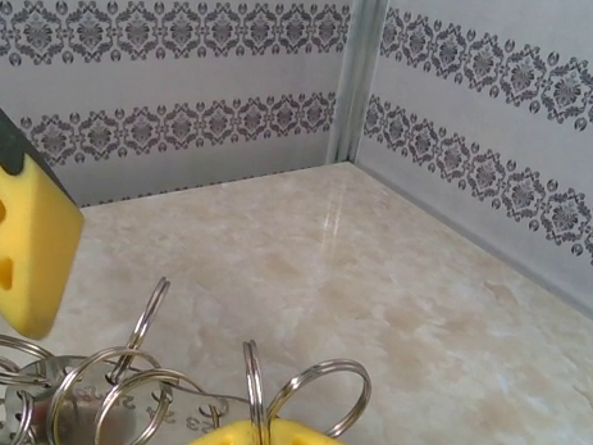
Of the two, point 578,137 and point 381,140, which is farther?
point 381,140

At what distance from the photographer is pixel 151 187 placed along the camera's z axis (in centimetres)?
76.3

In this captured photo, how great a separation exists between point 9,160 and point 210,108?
2.214 feet

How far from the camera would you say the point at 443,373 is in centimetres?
47.0

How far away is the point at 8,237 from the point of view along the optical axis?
0.341 ft

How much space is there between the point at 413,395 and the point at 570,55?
423mm

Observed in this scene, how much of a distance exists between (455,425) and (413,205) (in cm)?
39.8

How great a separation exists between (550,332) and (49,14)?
0.664 meters

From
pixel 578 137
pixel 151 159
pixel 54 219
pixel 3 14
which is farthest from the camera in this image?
pixel 151 159

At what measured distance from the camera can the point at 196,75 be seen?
721 mm

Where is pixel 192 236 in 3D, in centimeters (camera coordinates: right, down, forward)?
(-12.9, 1.8, 61.9)

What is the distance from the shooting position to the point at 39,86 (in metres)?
0.610

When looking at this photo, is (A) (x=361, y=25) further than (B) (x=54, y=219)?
Yes

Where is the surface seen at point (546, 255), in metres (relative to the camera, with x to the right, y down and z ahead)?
(0.314, 0.043, 0.654)

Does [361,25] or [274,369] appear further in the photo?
[361,25]

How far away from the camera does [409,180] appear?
0.829 meters

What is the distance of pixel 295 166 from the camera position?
90.5 centimetres

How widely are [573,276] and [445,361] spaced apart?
9.79 inches

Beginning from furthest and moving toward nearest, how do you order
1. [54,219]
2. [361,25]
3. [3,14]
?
1. [361,25]
2. [3,14]
3. [54,219]

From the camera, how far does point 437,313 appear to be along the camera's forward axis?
54.8cm

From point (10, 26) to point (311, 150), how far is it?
1.647 feet

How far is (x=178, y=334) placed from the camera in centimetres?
46.9

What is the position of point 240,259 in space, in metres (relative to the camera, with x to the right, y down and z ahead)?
(-0.067, 0.044, 0.588)
